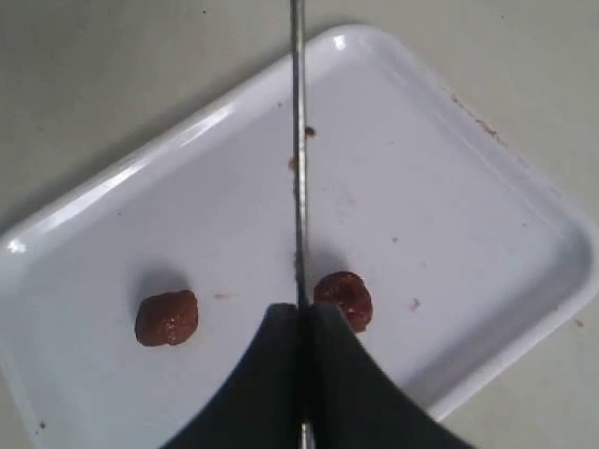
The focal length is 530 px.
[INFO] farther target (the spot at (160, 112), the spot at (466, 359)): the spot at (160, 112)
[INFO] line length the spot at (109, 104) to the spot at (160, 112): 3.4 cm
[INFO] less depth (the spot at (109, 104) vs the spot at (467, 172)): the spot at (467, 172)
